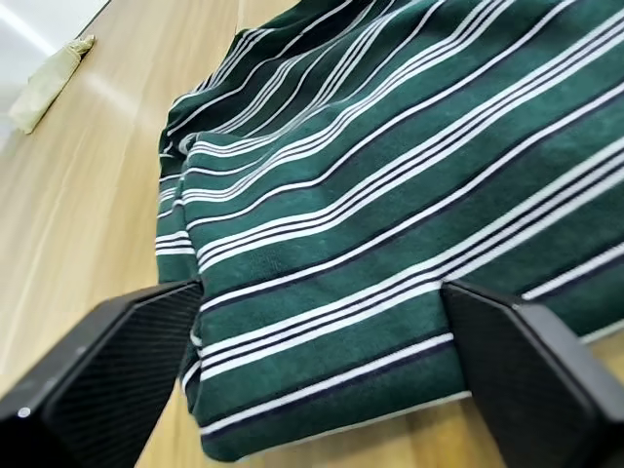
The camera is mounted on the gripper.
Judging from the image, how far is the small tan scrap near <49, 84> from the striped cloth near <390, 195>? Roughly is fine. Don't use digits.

Sixty-eight centimetres.

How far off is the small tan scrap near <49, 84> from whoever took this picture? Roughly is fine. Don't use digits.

Fifty centimetres.

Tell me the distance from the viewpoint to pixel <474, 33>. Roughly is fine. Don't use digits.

Twelve centimetres.

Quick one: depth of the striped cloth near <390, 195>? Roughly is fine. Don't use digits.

Eleven centimetres.

